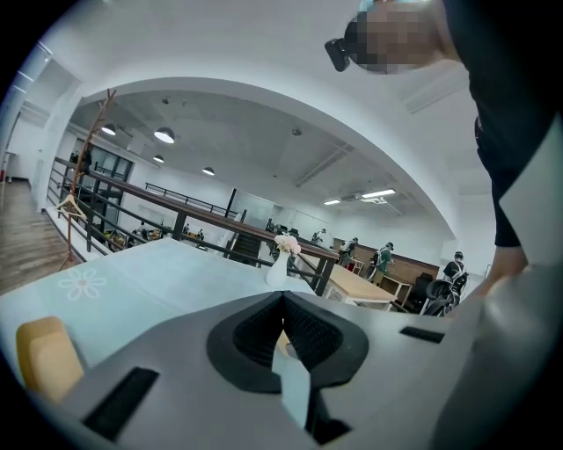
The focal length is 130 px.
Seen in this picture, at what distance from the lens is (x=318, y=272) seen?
121.9 cm

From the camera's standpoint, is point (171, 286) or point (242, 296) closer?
point (171, 286)

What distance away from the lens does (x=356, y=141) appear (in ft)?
3.588

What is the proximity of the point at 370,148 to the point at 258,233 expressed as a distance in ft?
4.612

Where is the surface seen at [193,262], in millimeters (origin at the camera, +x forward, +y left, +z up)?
(592, 445, -183)

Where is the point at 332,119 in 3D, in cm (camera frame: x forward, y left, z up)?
(97.3, -46.9, 97.7)

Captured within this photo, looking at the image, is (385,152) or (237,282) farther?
(385,152)

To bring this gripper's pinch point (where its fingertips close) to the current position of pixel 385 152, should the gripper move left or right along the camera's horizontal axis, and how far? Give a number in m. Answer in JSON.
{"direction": "right", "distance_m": 1.085}

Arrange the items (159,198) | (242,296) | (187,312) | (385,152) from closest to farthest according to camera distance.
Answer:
(187,312) → (242,296) → (159,198) → (385,152)

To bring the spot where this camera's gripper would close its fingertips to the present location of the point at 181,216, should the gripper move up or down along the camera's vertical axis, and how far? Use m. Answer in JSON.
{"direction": "up", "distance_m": 0.129}

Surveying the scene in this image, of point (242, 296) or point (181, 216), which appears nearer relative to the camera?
point (242, 296)

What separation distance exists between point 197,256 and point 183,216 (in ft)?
1.302

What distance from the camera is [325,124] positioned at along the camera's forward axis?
1.048 metres

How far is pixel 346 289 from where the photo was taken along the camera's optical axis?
1.004 metres

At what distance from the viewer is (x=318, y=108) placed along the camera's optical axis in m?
0.918

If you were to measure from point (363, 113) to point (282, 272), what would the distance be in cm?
174.2

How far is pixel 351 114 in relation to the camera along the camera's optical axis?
39.00 inches

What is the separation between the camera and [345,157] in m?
3.130

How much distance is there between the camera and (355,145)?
1.159 m

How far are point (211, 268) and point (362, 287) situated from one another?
1.409 meters

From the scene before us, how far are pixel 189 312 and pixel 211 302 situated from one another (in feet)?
0.293

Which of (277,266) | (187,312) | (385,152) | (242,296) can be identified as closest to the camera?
(187,312)

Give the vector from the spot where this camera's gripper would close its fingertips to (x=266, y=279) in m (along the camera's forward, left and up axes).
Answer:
(0.571, 0.086, -0.234)

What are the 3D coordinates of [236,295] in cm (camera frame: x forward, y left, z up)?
(48.1, 17.8, -27.8)

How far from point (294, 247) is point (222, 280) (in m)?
0.371

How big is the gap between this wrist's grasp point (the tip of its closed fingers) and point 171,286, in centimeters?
48.8

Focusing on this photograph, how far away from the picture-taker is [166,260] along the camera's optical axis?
488 millimetres
